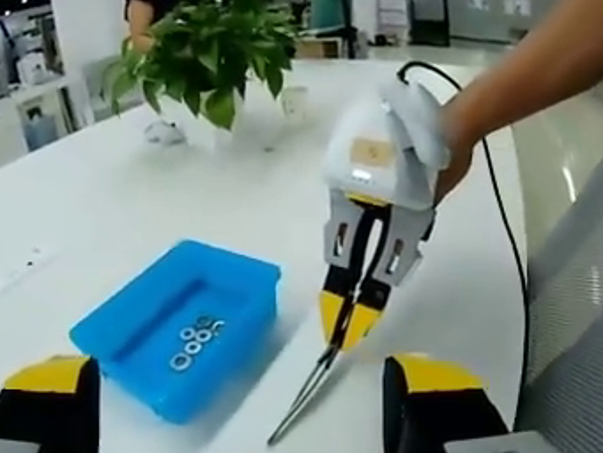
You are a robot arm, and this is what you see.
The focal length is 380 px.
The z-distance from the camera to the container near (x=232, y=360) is 304 mm.
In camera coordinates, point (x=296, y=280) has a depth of 409 mm.
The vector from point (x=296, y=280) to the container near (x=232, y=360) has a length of 129 mm.
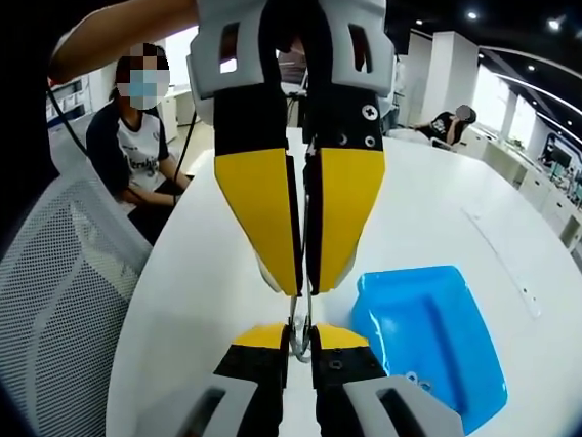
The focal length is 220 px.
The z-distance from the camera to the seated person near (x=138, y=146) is 619 mm.
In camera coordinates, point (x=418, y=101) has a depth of 3425 mm.
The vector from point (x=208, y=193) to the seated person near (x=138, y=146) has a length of 535 mm.
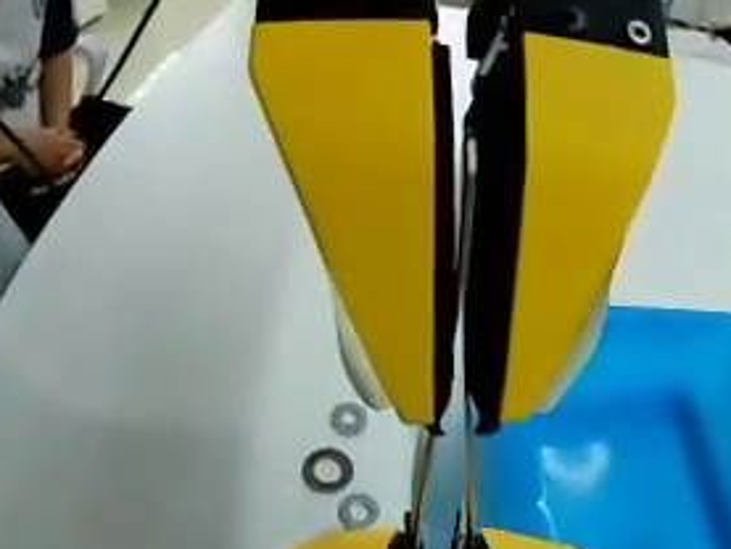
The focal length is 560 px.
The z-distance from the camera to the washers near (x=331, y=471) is 204 mm.
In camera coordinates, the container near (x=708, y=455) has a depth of 204 mm.
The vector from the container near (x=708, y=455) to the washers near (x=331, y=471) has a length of 164 mm.
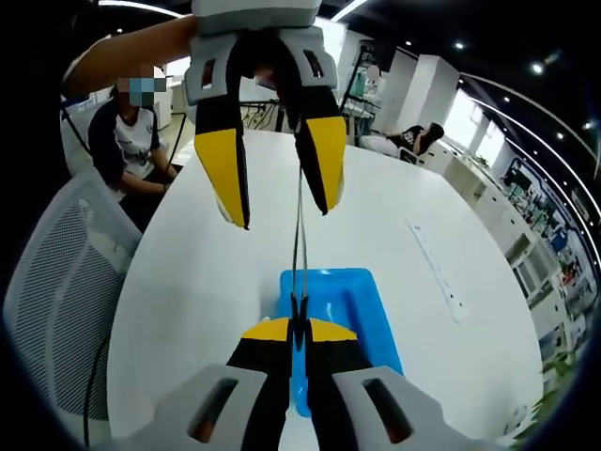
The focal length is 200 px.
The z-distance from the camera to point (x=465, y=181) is 2182 mm.
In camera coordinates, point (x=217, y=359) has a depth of 179 mm.
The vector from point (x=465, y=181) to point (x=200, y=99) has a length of 3338 mm.
